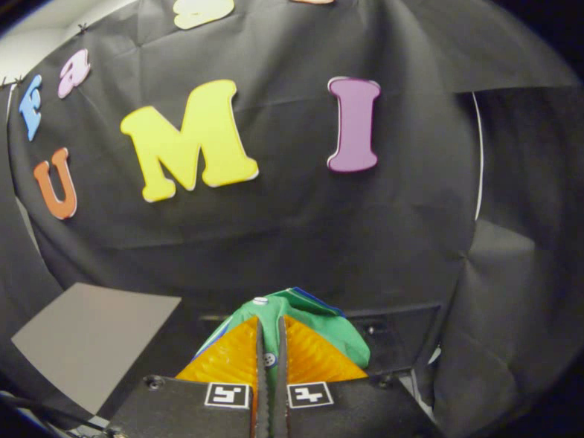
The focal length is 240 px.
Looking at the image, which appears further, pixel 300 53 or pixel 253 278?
pixel 253 278

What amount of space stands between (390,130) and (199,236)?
64.5 centimetres

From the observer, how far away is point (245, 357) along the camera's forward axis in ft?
0.29

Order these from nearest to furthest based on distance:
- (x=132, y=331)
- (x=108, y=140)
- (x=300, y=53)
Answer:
1. (x=132, y=331)
2. (x=300, y=53)
3. (x=108, y=140)

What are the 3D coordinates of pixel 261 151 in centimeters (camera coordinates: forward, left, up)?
(57.3, 7.4, 19.4)

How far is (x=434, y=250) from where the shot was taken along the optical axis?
62.6cm

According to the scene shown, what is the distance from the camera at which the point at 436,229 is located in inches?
23.77

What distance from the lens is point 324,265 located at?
73.1cm

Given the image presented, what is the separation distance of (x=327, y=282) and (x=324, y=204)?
11.87 inches

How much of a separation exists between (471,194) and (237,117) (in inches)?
25.62

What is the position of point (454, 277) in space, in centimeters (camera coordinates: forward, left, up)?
(58.7, -50.1, -20.0)

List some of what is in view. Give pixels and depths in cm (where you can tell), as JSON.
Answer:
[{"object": "flat grey panel", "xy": [93, 339], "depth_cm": 24.5}, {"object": "dark panel", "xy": [398, 339]}]

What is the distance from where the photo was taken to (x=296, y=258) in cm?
71.9

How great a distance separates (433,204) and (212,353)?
26.36 inches

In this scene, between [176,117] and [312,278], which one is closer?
[176,117]

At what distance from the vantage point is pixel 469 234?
53.5 centimetres

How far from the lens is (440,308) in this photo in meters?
0.62

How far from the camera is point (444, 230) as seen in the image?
0.59 metres
